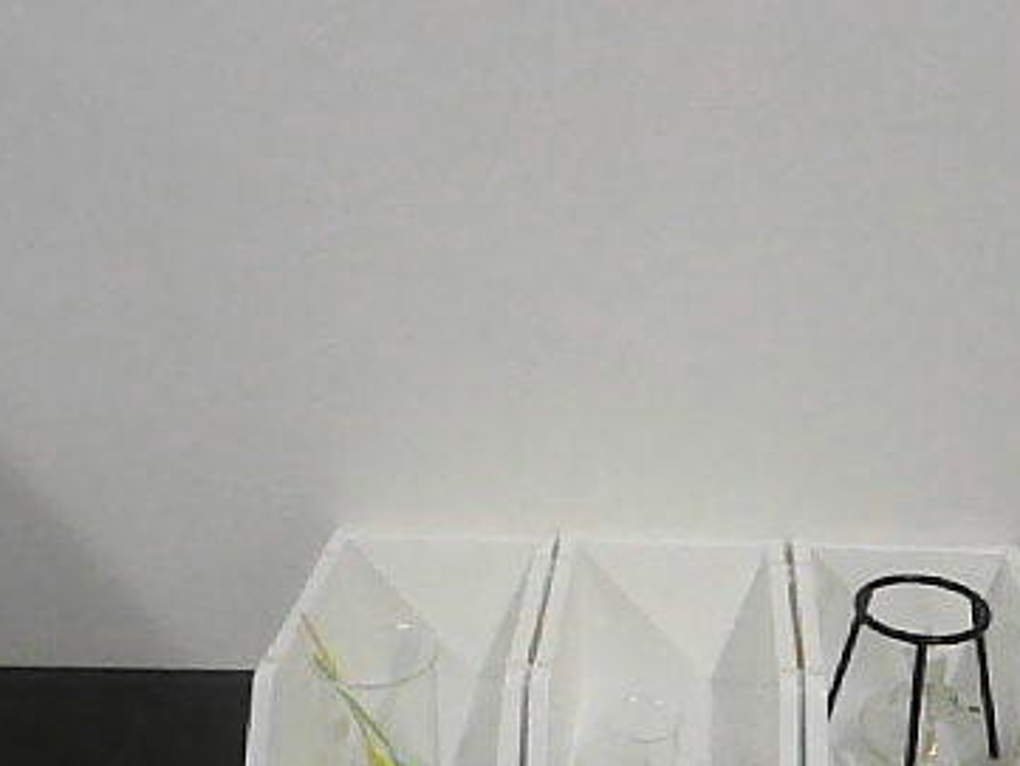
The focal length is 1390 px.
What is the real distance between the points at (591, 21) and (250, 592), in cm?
45.5
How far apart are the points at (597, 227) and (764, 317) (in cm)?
12.1
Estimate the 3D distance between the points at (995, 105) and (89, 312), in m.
0.593
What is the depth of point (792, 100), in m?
0.834
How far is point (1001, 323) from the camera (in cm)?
88.4
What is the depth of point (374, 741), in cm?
87.3
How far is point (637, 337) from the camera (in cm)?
90.5
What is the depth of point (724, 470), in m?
0.938
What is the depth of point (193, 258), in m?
0.894
